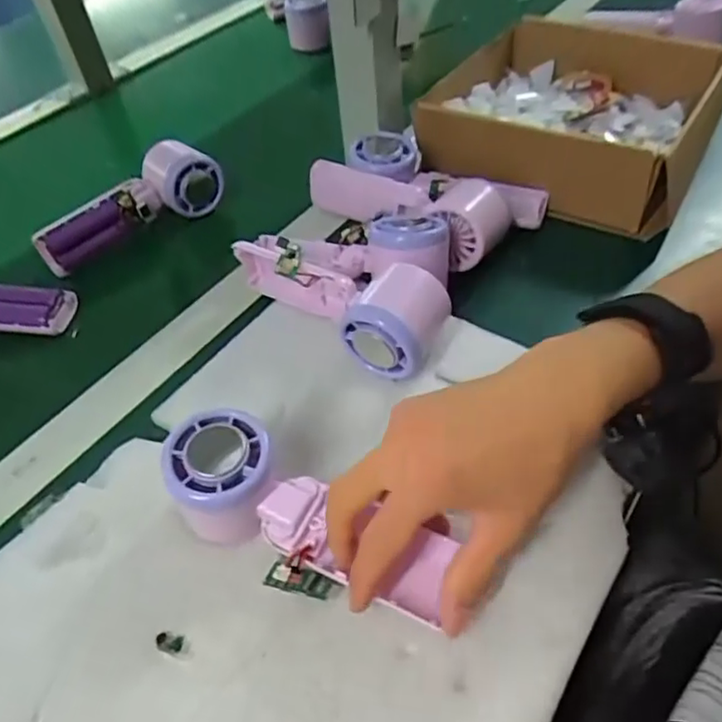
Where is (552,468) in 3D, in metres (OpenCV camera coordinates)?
(0.084, 0.047, 0.268)

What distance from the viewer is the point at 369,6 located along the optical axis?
448 mm

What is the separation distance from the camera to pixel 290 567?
29.6 cm

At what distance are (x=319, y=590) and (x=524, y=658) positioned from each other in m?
0.103

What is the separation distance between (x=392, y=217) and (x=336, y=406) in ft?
0.498

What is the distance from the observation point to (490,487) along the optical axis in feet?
0.853

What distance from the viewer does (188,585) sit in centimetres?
32.3

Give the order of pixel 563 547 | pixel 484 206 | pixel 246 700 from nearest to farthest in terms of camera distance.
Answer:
1. pixel 246 700
2. pixel 563 547
3. pixel 484 206

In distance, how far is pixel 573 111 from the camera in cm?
55.7

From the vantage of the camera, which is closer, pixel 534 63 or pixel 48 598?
pixel 48 598

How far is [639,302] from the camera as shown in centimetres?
31.1

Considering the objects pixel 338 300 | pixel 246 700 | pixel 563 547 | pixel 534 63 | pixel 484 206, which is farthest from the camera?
pixel 534 63

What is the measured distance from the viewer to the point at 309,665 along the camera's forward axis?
0.963 feet

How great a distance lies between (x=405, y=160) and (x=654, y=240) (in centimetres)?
20.5

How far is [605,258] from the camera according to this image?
18.81 inches

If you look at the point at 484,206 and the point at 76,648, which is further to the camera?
the point at 484,206

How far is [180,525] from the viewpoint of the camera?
13.41 inches

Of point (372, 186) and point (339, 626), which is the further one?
point (372, 186)

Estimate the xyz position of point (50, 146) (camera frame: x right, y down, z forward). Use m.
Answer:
(-0.377, -0.260, 0.745)

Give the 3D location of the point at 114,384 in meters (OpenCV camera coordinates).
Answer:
(-0.172, 0.017, 0.430)

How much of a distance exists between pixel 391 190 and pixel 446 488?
0.294 metres

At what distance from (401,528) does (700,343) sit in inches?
7.09

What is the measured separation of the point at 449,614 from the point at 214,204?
42.2cm
